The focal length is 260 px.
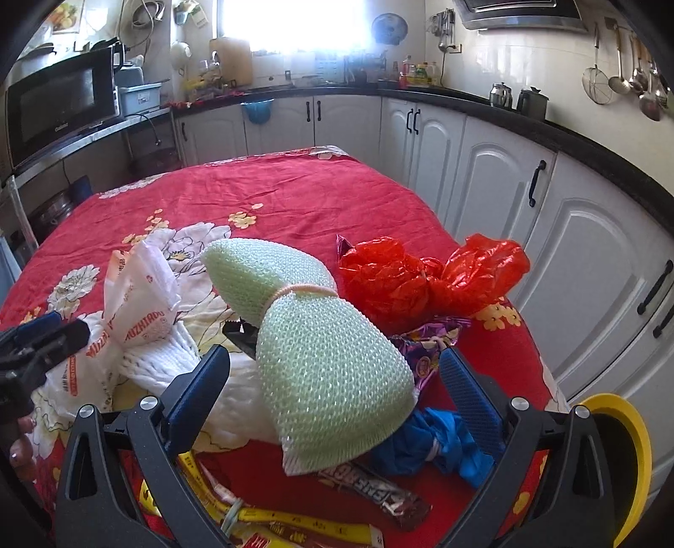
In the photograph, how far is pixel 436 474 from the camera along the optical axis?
11.0cm

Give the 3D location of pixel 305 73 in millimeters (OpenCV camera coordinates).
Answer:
(-228, -1550, 1521)

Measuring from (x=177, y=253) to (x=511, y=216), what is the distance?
77.7cm

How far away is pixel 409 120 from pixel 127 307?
52.07 inches

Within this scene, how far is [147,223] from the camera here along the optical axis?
0.32m

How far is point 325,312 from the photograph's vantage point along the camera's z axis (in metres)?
0.11

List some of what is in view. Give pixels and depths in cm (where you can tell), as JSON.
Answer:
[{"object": "white foam net", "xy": [168, 358]}, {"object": "band", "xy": [303, 288]}, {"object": "red plastic bag", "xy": [426, 278], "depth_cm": 17.5}, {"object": "microwave", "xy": [58, 100]}, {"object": "brown snack wrapper", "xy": [379, 493], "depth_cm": 9.7}, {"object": "purple wrapper", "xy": [426, 350], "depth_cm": 15.1}]

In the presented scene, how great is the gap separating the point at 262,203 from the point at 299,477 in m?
0.34

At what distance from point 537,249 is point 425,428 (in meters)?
0.64

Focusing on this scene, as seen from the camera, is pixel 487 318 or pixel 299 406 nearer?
pixel 299 406

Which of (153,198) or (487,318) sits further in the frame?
(153,198)

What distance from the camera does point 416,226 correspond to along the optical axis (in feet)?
0.95

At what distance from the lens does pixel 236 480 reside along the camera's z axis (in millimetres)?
106

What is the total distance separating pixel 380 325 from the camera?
0.17m

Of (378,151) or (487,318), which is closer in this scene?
(487,318)

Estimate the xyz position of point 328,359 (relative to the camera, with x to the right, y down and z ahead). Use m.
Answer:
(-0.002, 0.029, 0.088)

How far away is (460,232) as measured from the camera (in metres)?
0.88

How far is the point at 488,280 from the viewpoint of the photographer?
0.17 meters
